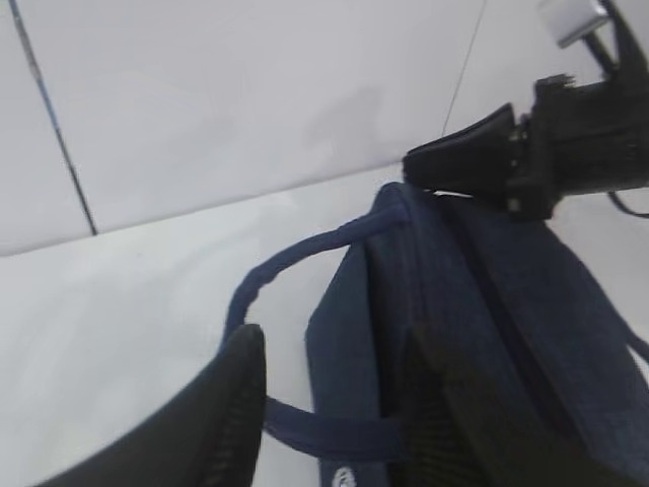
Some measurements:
Question: In order to align with the bag at (447, 352), should the arm translate left or right?
Answer: Right

Question: State the up/down offset of the bag at (447, 352) from the gripper's pointing line in the gripper's frame.
Answer: Up: 1.3 cm

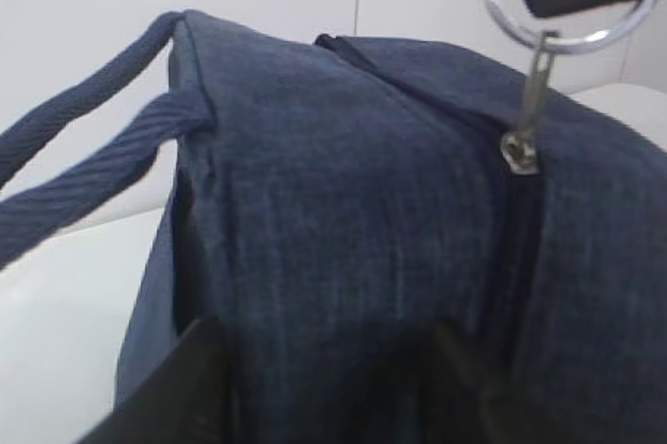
Question: In order to align with the bag at (626, 320), should the arm translate left or right?
Answer: Right

Question: State the up/down offset of the bag at (626, 320) from the gripper's pointing line in the gripper's frame.
Answer: Up: 1.1 cm

